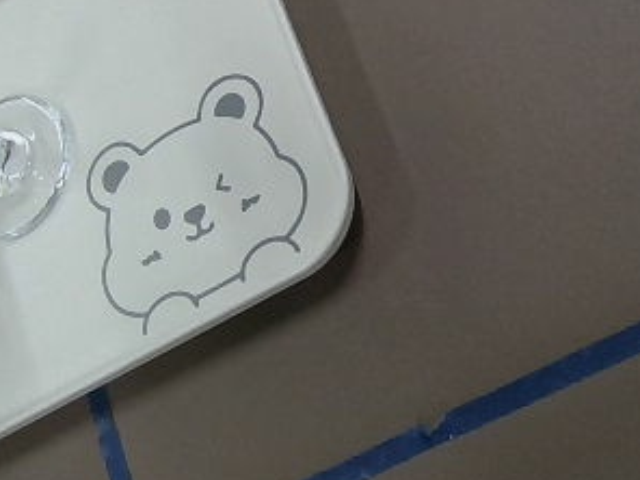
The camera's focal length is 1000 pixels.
nearer the camera, pixel (x=57, y=180) or pixel (x=565, y=33) ... pixel (x=565, y=33)
depth to pixel (x=228, y=463) (metres) ... 0.40
closer: pixel (x=513, y=208) or pixel (x=282, y=65) ... pixel (x=513, y=208)
range to pixel (x=366, y=152) (metres) ... 0.40
pixel (x=290, y=472) depth (metres) ... 0.38
line length pixel (x=565, y=33) to pixel (x=228, y=463) (metres) ... 0.21
